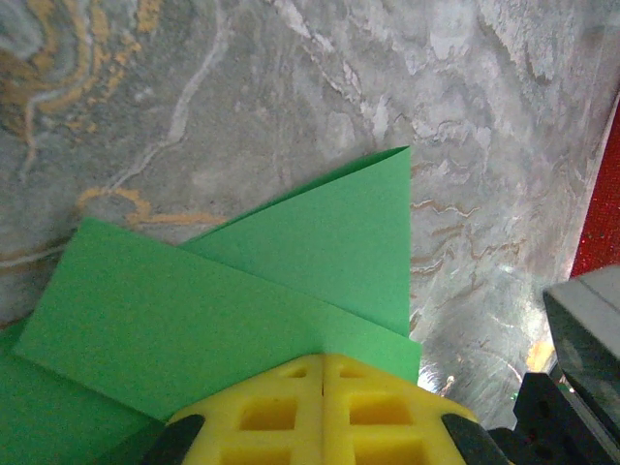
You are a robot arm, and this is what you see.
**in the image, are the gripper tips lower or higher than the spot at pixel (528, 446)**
higher

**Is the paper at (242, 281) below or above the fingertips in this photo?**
above

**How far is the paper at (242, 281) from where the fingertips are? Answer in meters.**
0.039 meters

